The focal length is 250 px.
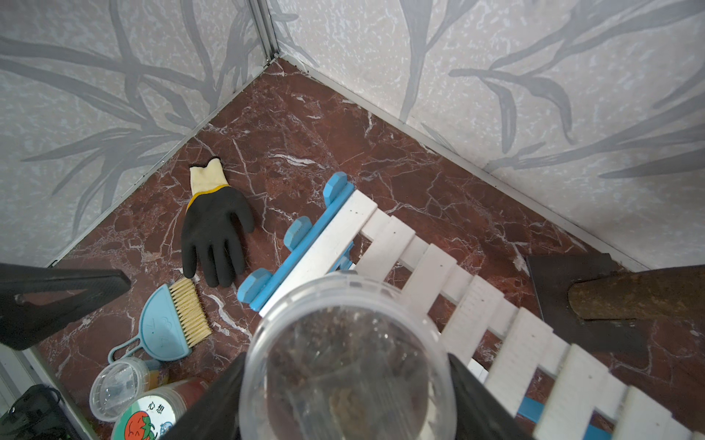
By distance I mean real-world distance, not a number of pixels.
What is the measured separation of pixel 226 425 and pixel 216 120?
61.0 centimetres

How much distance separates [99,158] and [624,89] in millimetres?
843

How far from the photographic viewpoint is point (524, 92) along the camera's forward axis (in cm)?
36.8

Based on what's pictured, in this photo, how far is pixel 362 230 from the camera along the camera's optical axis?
171 mm

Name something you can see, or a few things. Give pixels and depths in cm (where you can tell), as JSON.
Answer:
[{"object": "seed container", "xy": [347, 362]}, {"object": "black glove", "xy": [215, 235], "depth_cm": 43.6}]

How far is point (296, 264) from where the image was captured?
0.529 feet

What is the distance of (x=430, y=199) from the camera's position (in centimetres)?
47.7

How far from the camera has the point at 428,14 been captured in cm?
37.3

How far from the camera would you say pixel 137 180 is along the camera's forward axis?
0.565m

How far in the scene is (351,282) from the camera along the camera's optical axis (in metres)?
0.082

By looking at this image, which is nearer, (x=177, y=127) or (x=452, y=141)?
(x=452, y=141)

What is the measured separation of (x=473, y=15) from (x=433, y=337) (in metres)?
0.424

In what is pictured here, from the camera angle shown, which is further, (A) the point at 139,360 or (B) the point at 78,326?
(B) the point at 78,326

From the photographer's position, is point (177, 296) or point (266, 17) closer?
point (177, 296)

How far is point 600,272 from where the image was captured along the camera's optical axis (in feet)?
1.372

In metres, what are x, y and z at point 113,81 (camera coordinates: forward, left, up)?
(0.441, 0.412, 0.233)

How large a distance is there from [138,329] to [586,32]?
2.405 ft

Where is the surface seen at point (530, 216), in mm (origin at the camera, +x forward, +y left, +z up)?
(461, -346, 10)
